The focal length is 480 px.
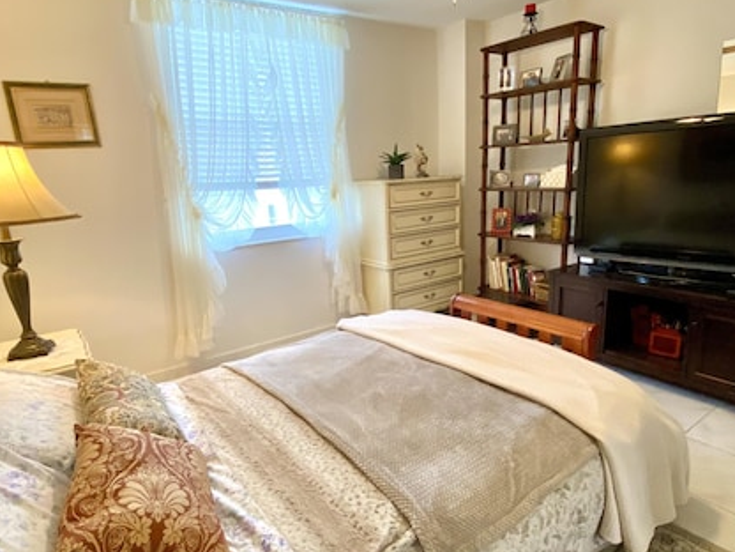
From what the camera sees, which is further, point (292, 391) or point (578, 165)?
point (578, 165)

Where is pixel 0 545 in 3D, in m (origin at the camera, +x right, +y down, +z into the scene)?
(-0.60, 0.44, 0.79)

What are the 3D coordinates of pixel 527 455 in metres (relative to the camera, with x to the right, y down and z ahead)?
(0.43, 0.48, 1.26)

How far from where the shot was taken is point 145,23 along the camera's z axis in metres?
2.73

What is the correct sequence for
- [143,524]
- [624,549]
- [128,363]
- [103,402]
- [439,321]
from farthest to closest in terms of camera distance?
[128,363], [439,321], [624,549], [103,402], [143,524]

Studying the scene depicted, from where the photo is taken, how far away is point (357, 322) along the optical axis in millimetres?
2295

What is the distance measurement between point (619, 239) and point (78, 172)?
3.18 meters

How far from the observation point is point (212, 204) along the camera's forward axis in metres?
3.06

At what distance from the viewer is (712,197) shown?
2522 mm

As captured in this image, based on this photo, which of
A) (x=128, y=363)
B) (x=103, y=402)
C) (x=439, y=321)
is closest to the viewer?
(x=103, y=402)

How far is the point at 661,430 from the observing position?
1.52 m

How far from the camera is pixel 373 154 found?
377cm

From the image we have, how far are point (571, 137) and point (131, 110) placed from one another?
8.78 ft

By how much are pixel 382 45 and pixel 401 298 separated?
75.8 inches

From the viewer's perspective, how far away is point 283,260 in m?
3.48

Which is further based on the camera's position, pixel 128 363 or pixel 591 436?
pixel 128 363

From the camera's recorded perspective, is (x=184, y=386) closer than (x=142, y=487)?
No

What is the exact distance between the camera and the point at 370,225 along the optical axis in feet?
11.9

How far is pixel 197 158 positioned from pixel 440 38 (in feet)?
7.48

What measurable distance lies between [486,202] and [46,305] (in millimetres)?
3024

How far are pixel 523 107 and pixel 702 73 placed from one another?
118 cm

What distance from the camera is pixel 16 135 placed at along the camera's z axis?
2.52m

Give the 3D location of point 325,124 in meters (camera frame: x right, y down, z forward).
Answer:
(-0.29, -1.06, 3.41)
